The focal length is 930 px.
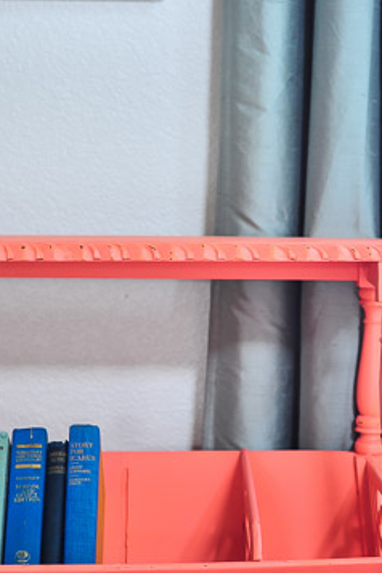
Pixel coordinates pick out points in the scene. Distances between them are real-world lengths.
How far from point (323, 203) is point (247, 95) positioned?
17 cm

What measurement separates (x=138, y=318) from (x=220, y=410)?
176mm

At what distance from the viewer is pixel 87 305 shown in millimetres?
1291

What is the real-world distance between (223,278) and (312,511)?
31 cm

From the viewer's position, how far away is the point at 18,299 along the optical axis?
1290 millimetres

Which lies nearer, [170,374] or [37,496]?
[37,496]

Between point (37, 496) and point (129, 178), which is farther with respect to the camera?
point (129, 178)

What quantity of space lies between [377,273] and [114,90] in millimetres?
481

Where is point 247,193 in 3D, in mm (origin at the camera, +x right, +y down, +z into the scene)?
(73, -118, 1194)

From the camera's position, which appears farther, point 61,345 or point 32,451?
point 61,345

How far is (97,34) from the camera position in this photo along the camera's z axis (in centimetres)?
127

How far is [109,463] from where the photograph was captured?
1176mm

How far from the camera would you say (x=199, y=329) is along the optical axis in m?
1.29

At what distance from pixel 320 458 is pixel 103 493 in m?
0.27

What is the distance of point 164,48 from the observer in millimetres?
1269

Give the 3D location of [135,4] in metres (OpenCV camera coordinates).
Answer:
(-0.07, -0.38, 1.27)

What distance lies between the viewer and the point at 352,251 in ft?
3.15

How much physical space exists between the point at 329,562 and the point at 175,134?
0.63m

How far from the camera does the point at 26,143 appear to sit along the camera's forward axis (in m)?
1.27

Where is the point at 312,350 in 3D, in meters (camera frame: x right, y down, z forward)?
(0.15, 0.08, 1.18)

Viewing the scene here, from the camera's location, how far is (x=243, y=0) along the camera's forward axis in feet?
3.93
